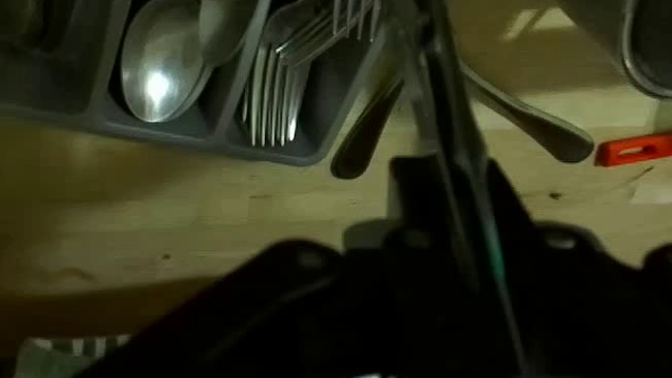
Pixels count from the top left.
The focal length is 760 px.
### How much extra depth does the surface at <570, 112> have over the surface at <219, 119>? (Unit: centimeters)
11.6 cm more distance.

### What distance is the thin dark utensil at <367, 131> from the camera at? (Unit: centimeters)
Around 45.1 cm.

### Checking: how far is the thin dark utensil at <367, 131> from the surface at <219, 119>? (Unit: centimeters)
I get 11.1 cm.

### Could you tell me how far apart the surface at <68, 117> and the surface at <671, 161> really are? (Unit: centimeters)
The distance is about 40.5 cm.

### Which object, the surface at <587, 92> or the surface at <68, 117>, has more distance to the camera?
The surface at <587, 92> is further away.

### Estimate the camera's range to the surface at <478, 20>. (Unit: centimeters)
42.1 cm, roughly.

### how far away is the surface at <478, 20> from the surface at <587, 92>
(Unit: centimeters)
About 10.0 cm apart.

### What's the camera's distance to the surface at <671, 161>? (Unit: centimeters)
I'd say 53.8 cm.

